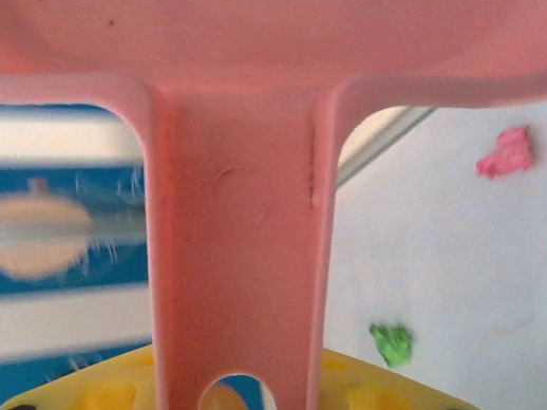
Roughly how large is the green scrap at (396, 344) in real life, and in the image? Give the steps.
Physical size ≈ 6.5 cm
Opposite edges: (387, 324), (405, 364)
Size in pixels = √((405 − 387)² + (364 − 324)²) = 44 px
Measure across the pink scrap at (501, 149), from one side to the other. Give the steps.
Physical size ≈ 4.4 cm
Opposite edges: (498, 135), (508, 174)
Size in pixels = √((508 − 498)² + (174 − 135)²) = 40 px
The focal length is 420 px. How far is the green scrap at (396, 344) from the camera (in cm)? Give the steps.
Distance = focal length × physical size / size in pixels = 420 × 6.5 / 44 = 62.0 cm
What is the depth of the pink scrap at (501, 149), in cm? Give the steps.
Distance = focal length × physical size / size in pixels = 420 × 4.4 / 40 = 46.2 cm
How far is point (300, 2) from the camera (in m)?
0.093
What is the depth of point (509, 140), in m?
0.435
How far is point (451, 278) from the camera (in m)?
0.542
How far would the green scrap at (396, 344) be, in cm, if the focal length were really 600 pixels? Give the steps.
Distance = focal length × physical size / size in pixels = 600 × 6.5 / 44 = 88.6 cm
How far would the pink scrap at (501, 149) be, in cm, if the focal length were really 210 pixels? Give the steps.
Distance = focal length × physical size / size in pixels = 210 × 4.4 / 40 = 23.1 cm
